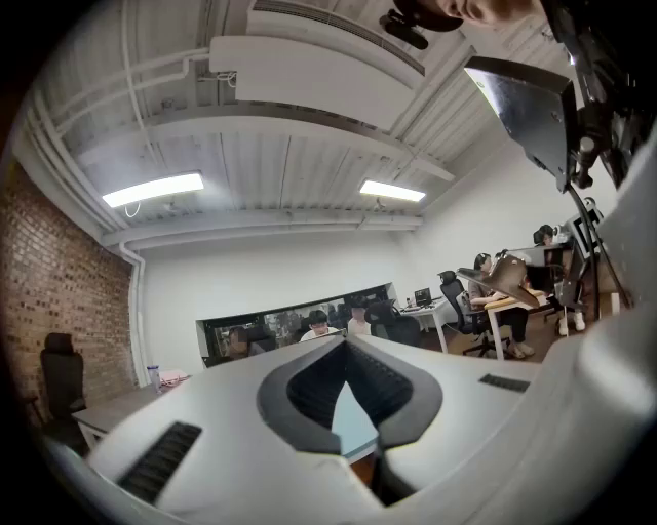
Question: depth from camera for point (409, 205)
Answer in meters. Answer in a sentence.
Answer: I'd say 2.86 metres.

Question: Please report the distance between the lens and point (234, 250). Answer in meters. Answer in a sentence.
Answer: I'd say 2.09 metres.

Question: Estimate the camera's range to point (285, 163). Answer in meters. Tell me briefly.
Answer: Around 1.57 metres.

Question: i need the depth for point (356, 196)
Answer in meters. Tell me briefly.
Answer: Somewhere near 2.43 metres.

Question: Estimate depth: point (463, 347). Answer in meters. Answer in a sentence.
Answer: That's 1.50 metres.

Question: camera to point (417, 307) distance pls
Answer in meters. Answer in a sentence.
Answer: The camera is 2.12 metres from point (417, 307).

